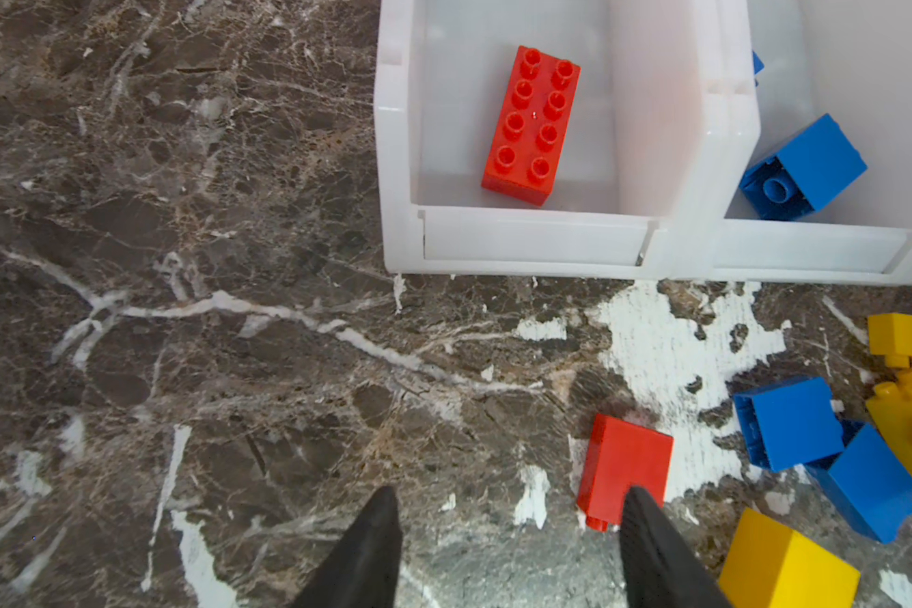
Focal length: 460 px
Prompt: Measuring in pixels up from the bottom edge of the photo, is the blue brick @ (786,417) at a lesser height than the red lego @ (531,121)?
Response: yes

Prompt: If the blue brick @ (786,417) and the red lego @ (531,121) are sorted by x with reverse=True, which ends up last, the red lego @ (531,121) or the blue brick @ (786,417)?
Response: the red lego

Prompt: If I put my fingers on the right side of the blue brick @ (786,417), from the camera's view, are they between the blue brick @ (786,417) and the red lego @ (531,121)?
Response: no

